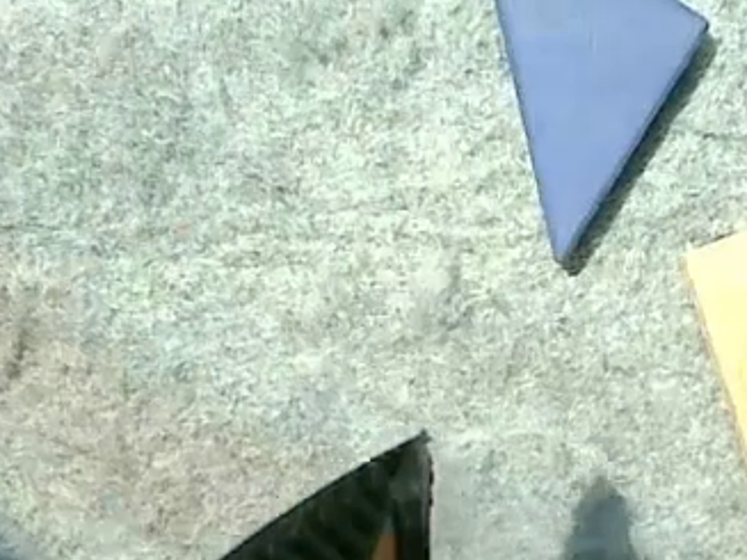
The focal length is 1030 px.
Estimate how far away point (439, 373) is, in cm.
19.9
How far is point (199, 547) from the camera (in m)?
0.207
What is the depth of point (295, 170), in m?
0.193
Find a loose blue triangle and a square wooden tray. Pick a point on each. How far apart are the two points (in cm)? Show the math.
Loose blue triangle: at (588, 51), depth ≈ 17.8 cm
Square wooden tray: at (736, 328), depth ≈ 18.6 cm
Difference across the image ≈ 5.5 cm
Depth difference = 18.6 − 17.8 = 0.8 cm
Distance = √(difference across the image² + depth difference²) = √(5.5² + 0.8²) = 5.6 cm
